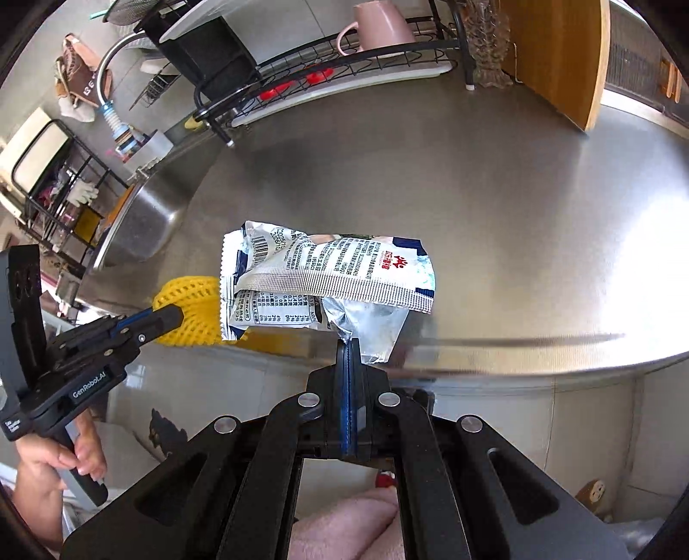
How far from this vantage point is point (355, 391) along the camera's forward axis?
0.284 feet

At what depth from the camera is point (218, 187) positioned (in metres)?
0.337

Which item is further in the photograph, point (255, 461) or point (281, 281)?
point (281, 281)

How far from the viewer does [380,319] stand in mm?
119

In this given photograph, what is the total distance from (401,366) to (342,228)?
0.118 m

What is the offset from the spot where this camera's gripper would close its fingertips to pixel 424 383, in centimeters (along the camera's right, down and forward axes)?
(4.8, 2.4, 1.9)

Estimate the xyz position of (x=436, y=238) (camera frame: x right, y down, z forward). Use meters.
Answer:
(0.065, -0.032, 0.179)

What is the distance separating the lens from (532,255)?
146mm

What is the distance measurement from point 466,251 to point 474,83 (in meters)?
0.266

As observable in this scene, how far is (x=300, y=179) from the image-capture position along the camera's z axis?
0.869ft

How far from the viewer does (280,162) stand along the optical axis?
0.983 feet

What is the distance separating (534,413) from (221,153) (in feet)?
3.638

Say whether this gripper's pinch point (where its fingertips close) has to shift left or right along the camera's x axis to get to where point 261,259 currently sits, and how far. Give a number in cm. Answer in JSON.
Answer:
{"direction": "left", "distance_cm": 4.5}

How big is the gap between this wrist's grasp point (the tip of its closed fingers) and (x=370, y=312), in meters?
0.028

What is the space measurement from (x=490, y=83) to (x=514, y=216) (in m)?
0.238

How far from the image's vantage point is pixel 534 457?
560mm

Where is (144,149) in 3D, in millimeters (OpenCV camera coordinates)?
(-623, -419, 572)

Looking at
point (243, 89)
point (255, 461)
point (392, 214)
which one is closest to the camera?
point (255, 461)

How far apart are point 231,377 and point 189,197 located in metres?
0.744

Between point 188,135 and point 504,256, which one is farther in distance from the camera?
point 188,135

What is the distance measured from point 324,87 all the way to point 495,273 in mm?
319

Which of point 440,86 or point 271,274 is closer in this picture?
point 271,274

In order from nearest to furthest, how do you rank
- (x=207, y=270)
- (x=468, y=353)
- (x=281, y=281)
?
1. (x=281, y=281)
2. (x=468, y=353)
3. (x=207, y=270)

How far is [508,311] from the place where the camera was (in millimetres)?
139

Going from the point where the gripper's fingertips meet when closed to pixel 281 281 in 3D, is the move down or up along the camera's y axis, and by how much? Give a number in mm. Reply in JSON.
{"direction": "up", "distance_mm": 37}

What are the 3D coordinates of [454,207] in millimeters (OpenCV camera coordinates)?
(84, -58, 184)

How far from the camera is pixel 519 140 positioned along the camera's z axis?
0.190 m
